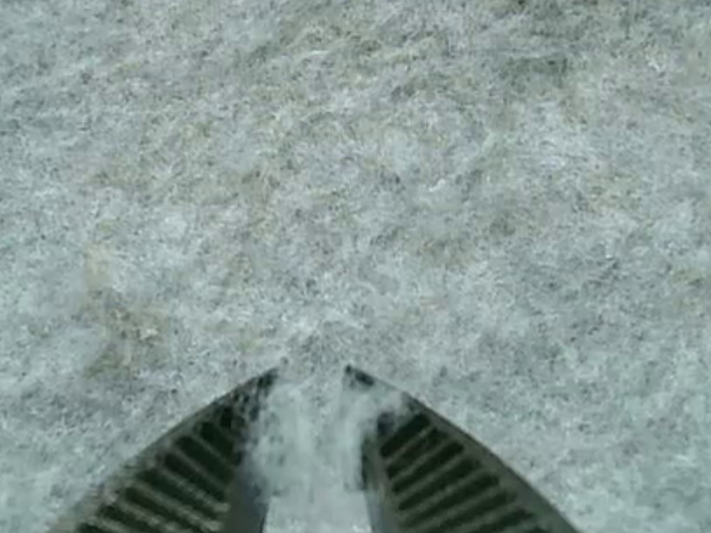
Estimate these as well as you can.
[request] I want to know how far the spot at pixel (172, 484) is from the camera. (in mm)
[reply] The estimated depth of the spot at pixel (172, 484) from the camera is 104 mm.
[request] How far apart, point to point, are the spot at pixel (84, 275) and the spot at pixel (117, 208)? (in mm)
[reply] As the crow flies, the spot at pixel (84, 275) to the spot at pixel (117, 208) is 17 mm.
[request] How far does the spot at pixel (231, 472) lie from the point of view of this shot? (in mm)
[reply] The range from the camera to the spot at pixel (231, 472) is 110 mm.
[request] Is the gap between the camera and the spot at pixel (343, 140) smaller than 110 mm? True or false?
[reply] false
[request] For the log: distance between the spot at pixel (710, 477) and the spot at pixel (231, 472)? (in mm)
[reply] The spot at pixel (231, 472) lies at a distance from the spot at pixel (710, 477) of about 100 mm.
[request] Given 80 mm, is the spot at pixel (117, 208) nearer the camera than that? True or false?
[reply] false
